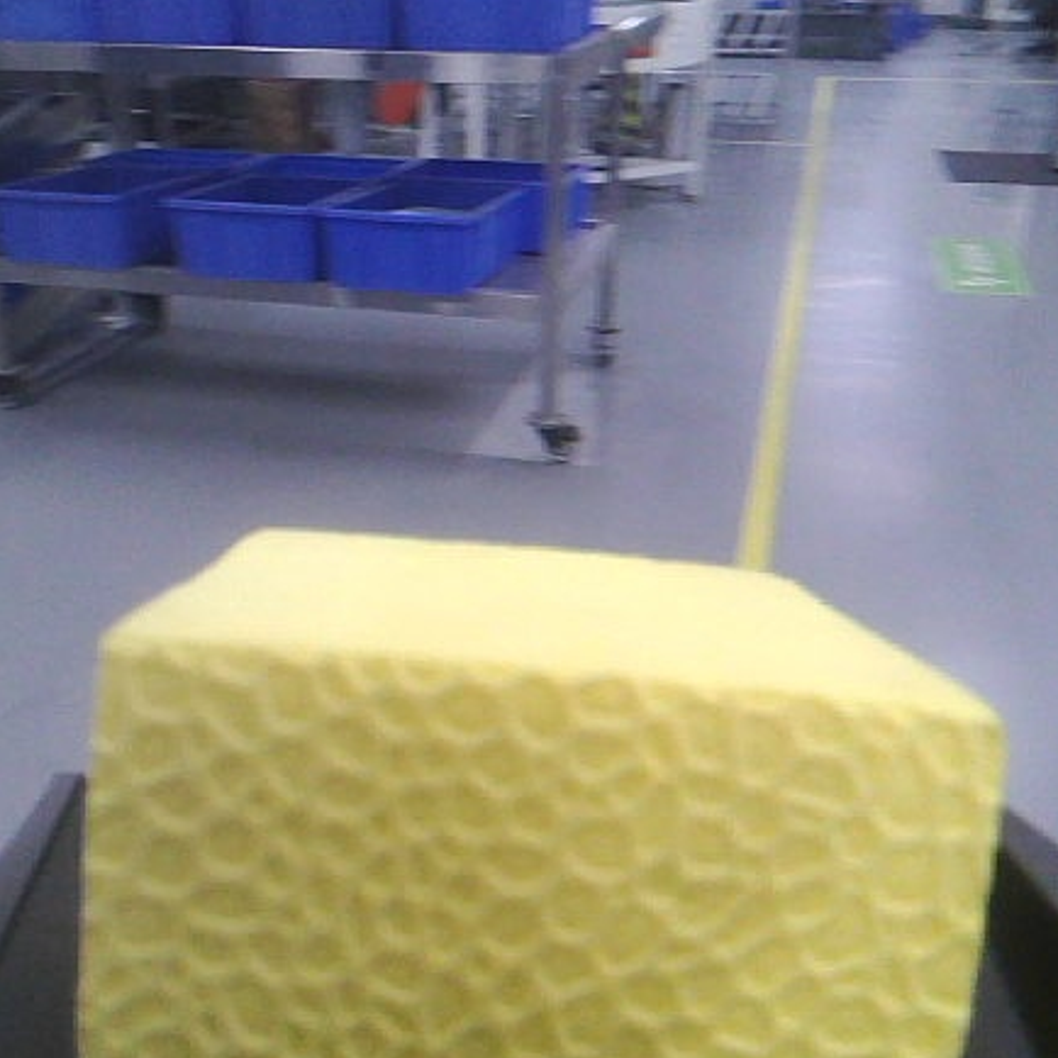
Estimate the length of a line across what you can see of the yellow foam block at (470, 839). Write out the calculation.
Real size ≈ 5.8 cm
Edges: (88, 839), (993, 839)
Size in the image = 993 - 88 = 905 px
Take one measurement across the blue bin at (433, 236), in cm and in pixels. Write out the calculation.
Real size ≈ 42.9 cm
Edges: (324, 231), (516, 241)
Size in the image = sqrt((516 - 324)^2 + (241 - 231)^2) = 192 px
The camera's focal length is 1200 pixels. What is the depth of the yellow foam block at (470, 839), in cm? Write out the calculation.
Depth = focal length * real size / size in the image = 1200 * 5.8 / 905 = 7.7 cm
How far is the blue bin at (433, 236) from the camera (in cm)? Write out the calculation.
Depth = focal length * real size / size in the image = 1200 * 42.9 / 192 = 268.1 cm
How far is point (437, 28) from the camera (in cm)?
239.5
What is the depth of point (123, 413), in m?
2.879
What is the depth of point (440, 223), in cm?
240.5
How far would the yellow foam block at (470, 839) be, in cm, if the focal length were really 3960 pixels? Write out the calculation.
Depth = focal length * real size / size in the image = 3960 * 5.8 / 905 = 25.4 cm
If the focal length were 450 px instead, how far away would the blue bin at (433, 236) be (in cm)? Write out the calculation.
Depth = focal length * real size / size in the image = 450 * 42.9 / 192 = 100.5 cm
